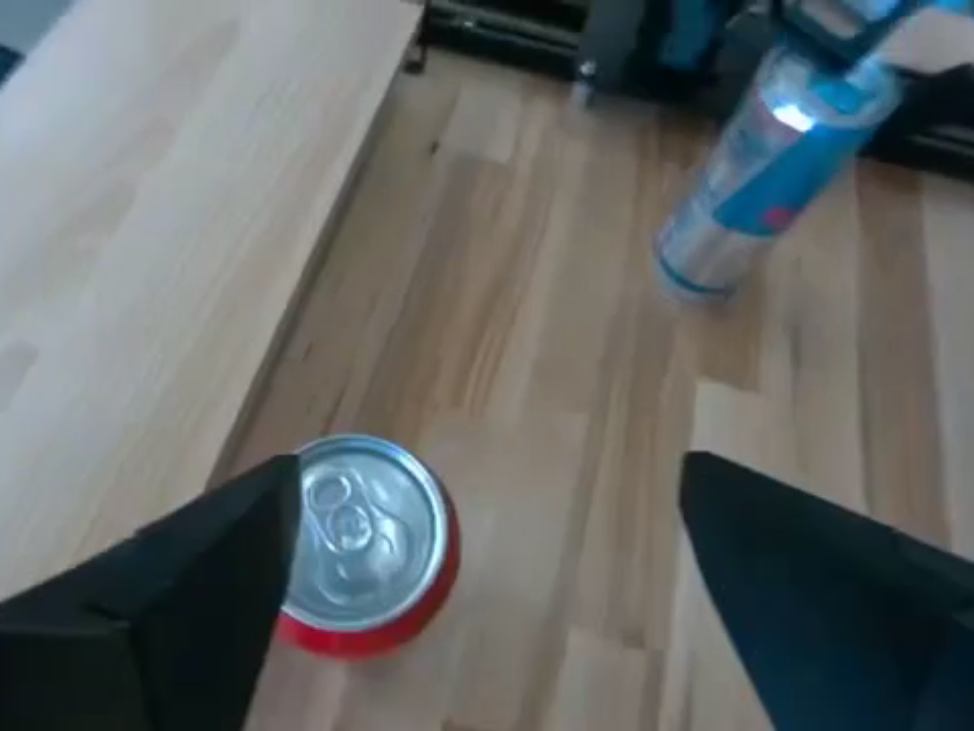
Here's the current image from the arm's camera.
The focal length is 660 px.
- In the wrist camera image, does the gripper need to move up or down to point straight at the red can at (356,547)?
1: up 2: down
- 2
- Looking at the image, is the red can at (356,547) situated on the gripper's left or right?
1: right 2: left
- 2
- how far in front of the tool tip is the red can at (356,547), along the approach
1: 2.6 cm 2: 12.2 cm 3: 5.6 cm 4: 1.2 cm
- 3
